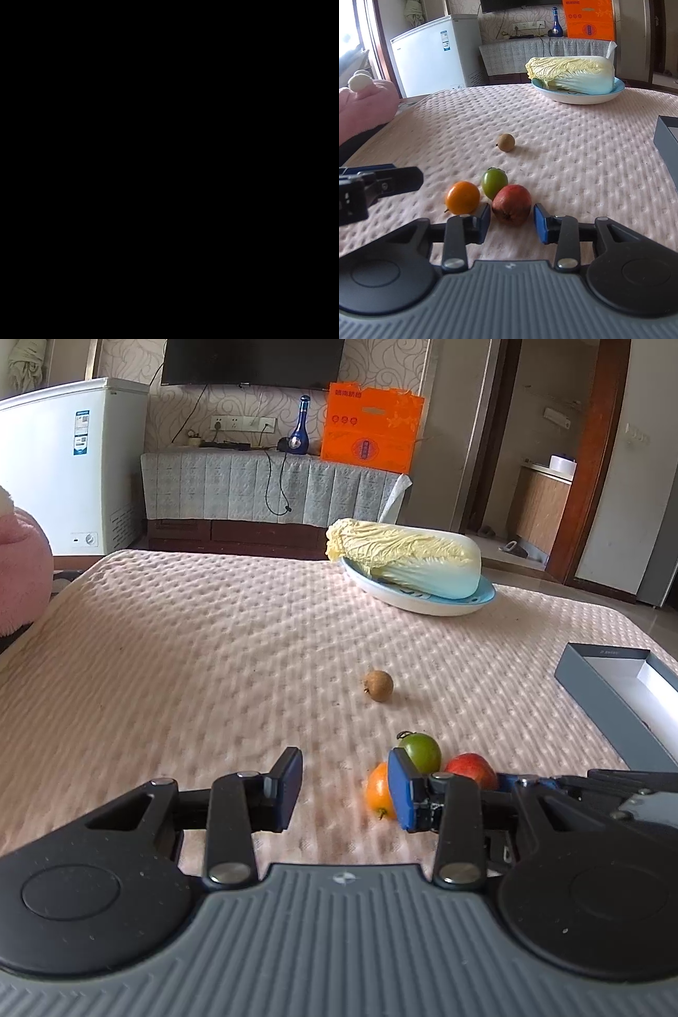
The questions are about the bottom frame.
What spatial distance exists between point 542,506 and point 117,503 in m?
3.122

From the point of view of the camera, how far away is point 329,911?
50 millimetres

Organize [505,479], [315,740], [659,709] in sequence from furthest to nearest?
[505,479]
[659,709]
[315,740]

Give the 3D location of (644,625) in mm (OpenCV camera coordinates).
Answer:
(2298, -383, 2247)

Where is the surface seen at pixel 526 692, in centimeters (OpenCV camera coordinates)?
(17.9, 1.5, 34.2)

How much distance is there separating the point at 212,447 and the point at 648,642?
192.1cm

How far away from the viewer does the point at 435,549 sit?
43.8cm

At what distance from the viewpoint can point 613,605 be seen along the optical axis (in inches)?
93.61

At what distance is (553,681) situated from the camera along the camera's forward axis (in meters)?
0.368

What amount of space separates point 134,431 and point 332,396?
0.956 m

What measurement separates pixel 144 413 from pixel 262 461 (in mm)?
765

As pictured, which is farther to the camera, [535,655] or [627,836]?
[535,655]

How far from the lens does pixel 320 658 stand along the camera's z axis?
1.104 feet

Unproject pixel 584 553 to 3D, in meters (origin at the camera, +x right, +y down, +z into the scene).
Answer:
(1.777, -0.892, 2.302)

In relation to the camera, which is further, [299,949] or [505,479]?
[505,479]

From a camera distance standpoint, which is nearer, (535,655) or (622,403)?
(535,655)

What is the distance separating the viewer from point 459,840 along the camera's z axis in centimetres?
7.1

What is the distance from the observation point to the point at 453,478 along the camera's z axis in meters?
1.936

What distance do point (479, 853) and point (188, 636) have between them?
1.049 ft

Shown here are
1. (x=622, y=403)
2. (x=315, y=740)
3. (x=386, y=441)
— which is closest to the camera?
(x=315, y=740)

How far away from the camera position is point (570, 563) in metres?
2.349

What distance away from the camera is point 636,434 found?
1.713 meters

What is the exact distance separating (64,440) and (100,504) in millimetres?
356
